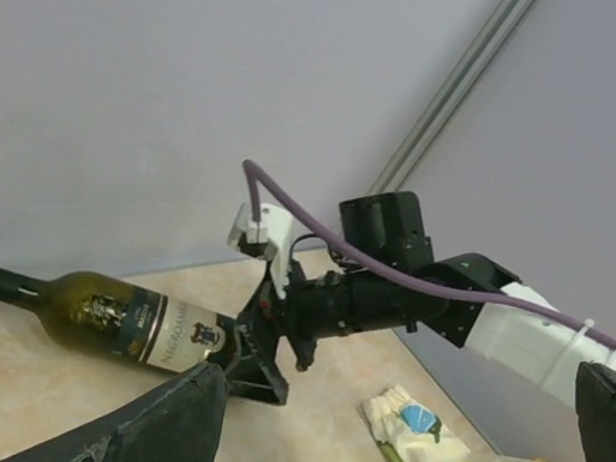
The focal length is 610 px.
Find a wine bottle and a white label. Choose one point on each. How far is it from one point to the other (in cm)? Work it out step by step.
Wine bottle: pixel (106, 317), depth ≈ 55.1 cm
White label: pixel (190, 335), depth ≈ 57.7 cm
Offset across the image ≈ 6.9 cm
Depth offset = 57.7 - 55.1 = 2.6 cm
Total distance = √(offset across the image² + depth offset²) = √(6.9² + 2.6²) = 7.4 cm
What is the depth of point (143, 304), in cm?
56.7
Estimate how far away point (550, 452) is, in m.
0.867
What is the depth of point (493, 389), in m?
0.902
